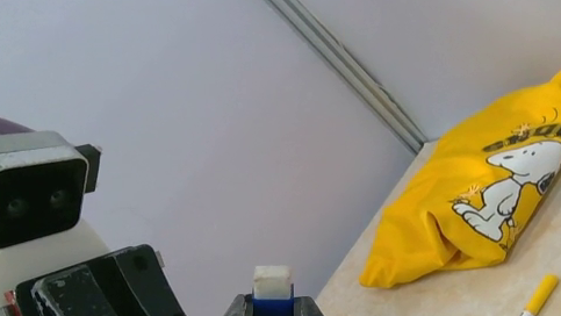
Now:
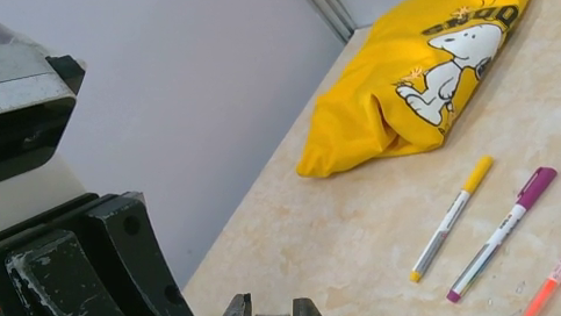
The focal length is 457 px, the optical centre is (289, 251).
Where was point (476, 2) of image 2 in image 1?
[538, 119]
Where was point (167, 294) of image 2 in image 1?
moved
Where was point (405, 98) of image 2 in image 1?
[462, 214]
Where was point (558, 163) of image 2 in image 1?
out of view
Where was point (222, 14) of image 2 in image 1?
[297, 135]
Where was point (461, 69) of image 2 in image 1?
[521, 185]
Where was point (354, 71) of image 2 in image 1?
[418, 185]
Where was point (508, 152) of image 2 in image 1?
out of view
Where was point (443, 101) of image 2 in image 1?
[502, 217]
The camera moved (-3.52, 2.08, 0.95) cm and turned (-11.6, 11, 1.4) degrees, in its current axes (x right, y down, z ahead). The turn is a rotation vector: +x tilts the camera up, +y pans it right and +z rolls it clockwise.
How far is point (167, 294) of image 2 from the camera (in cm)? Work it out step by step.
Same point in image 1: it moved, so can't triangulate
Depth by eye ≈ 18.4 cm
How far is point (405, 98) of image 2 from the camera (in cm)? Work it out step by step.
Same point in image 1: (462, 214)
Lens distortion: small
Without the rotation = (462, 214) rotated by (11.6, -11, -1.4) degrees = (370, 119)
Shift in x = 370 - 405 = -35 px
Pixels from centre = 370 - 289 = 81 px
Depth = (focal length × move right - pixels from centre × move ahead) / shift = (457 × (-3.52) - 81 × 0.95) / (-35) = (-1608.64 - 76.95) / (-35) = -1685.59 / (-35) = 48.2 cm
